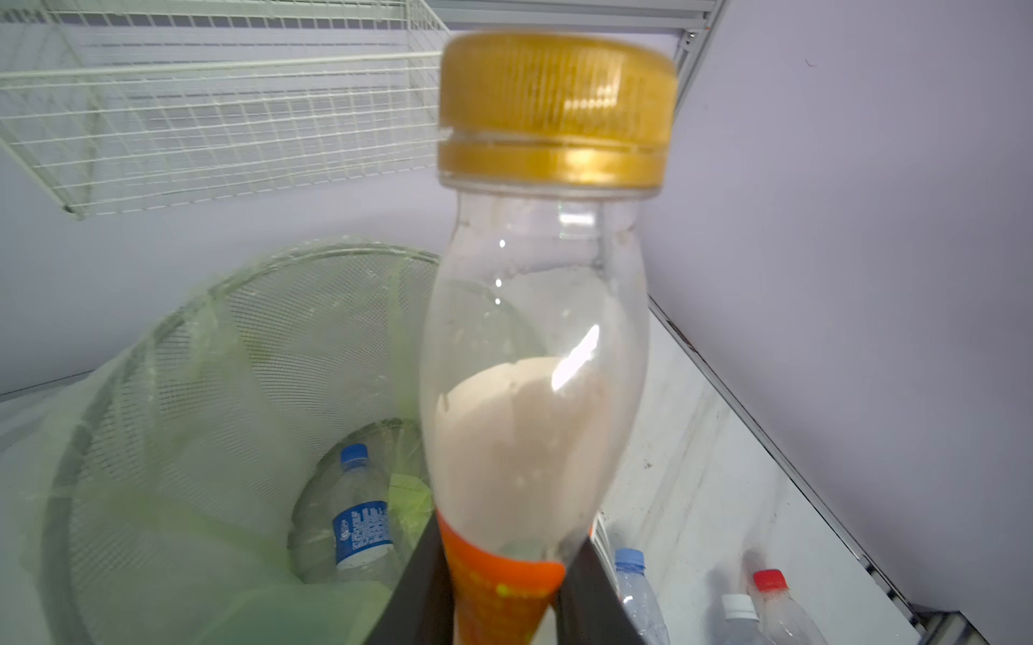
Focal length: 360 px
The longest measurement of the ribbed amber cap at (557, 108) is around 36 mm.
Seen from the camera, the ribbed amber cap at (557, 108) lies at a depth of 50 mm.
